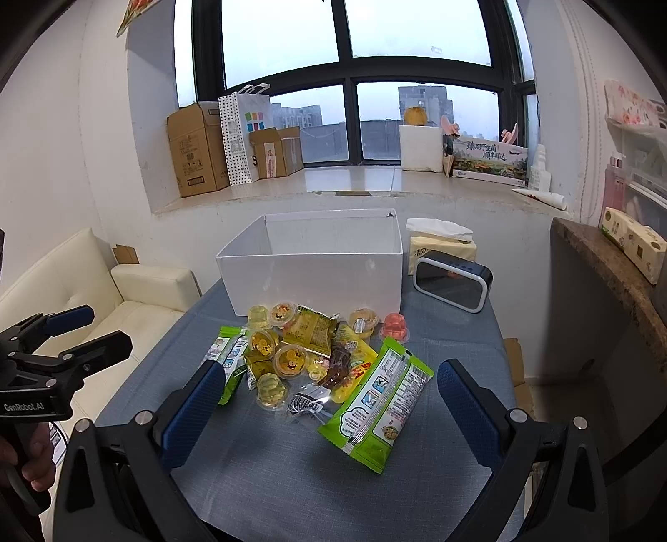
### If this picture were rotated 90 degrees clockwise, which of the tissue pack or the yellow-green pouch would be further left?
The yellow-green pouch.

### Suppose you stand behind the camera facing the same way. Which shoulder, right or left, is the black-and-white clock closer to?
Right.

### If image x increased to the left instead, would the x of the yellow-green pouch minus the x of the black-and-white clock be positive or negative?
Positive.

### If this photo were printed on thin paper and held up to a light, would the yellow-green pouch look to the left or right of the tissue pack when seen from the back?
Right.

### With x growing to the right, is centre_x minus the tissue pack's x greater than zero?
No.

